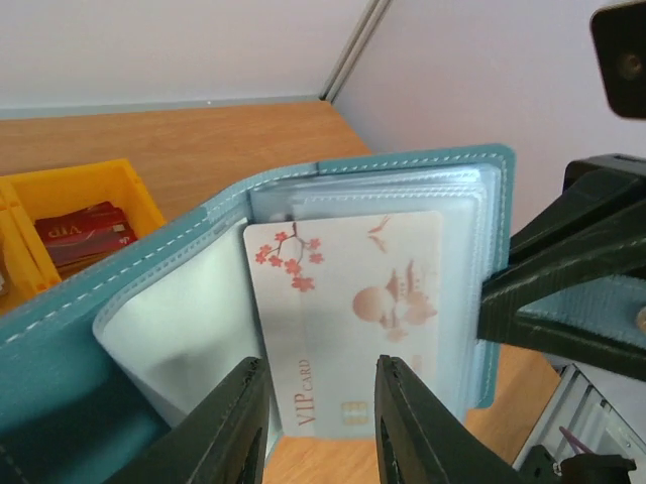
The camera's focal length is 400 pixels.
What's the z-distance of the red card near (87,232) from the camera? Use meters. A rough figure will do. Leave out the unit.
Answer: 0.42
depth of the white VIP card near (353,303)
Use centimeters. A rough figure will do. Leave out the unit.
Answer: 12
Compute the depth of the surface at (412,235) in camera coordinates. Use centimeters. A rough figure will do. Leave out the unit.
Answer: 11
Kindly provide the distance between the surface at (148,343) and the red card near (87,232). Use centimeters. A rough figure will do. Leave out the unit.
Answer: 39
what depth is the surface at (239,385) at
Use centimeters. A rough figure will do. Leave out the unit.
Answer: 8
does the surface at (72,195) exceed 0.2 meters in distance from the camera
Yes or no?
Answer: Yes.
